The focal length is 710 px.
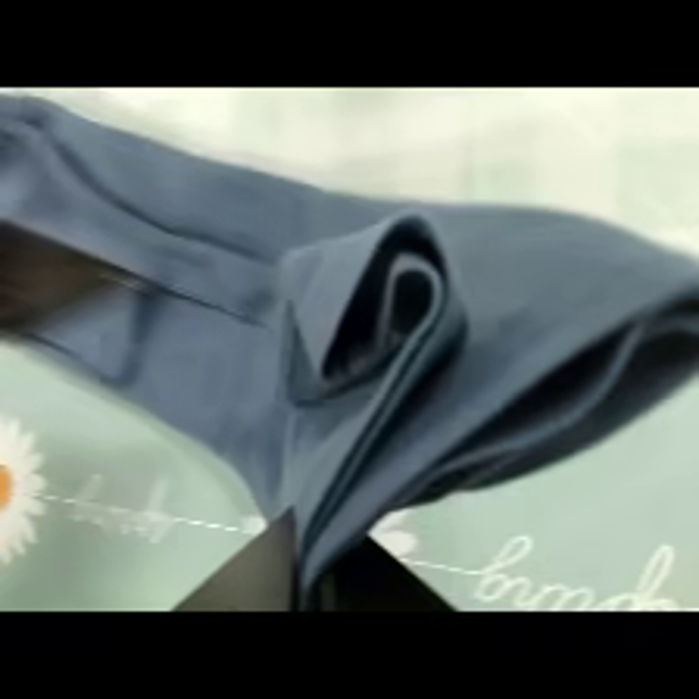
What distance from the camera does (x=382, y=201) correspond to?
40.7 cm

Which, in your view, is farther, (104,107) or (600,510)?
(104,107)

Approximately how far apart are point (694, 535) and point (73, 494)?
1.359 ft

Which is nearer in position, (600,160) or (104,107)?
(600,160)

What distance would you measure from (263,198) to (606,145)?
0.191 metres

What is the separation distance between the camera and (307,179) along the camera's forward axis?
437 millimetres

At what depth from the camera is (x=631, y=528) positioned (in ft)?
1.107

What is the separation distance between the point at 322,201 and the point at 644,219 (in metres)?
0.173

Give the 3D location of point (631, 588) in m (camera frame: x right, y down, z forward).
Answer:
(0.154, 0.094, 0.337)

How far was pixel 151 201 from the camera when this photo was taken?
0.449 m

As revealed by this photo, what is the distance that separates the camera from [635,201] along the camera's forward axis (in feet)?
1.114

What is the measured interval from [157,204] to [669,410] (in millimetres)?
312

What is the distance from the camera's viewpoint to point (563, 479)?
356 millimetres

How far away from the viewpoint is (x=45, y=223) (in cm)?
46.3

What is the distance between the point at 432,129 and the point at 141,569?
349mm

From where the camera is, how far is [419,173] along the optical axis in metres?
0.398

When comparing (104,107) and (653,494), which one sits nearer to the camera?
(653,494)

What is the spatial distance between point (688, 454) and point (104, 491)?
0.381 metres

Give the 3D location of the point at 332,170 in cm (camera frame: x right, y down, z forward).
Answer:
(1.7, -13.1, 42.7)

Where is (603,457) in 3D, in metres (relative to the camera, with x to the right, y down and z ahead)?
(0.145, 0.033, 0.346)

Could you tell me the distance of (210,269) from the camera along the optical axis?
1.466 ft
